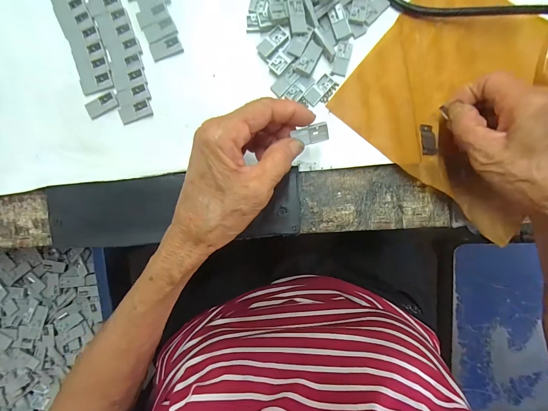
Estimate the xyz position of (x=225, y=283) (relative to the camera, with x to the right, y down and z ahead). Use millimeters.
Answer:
(-67, 108, 393)

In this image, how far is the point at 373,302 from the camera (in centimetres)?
30.9

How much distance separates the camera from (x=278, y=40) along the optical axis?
24.8 centimetres

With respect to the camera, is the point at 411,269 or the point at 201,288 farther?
the point at 411,269

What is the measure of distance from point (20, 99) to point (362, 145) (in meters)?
0.30

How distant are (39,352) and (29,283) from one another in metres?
0.10

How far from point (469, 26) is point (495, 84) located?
0.284 feet

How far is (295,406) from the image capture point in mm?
200

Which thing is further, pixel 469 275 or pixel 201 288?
pixel 469 275

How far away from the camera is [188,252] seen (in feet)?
0.58

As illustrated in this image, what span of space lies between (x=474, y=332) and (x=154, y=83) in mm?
1040

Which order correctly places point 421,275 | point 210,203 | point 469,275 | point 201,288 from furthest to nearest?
point 421,275 → point 469,275 → point 201,288 → point 210,203

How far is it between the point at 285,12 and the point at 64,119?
21.6cm

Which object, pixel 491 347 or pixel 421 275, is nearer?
pixel 491 347

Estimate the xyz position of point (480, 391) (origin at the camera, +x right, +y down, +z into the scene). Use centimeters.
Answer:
(63.8, 57.4, 88.0)

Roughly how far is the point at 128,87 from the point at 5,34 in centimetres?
11.9

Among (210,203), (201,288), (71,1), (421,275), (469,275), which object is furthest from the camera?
(421,275)

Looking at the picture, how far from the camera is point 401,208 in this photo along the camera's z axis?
0.861 feet

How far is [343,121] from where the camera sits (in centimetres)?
25.1

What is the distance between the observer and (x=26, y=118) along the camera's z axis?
0.25 meters

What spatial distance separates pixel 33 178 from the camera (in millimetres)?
247

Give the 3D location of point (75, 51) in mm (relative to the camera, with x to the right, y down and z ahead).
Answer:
(-172, -134, 248)

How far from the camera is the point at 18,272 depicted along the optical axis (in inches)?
14.95
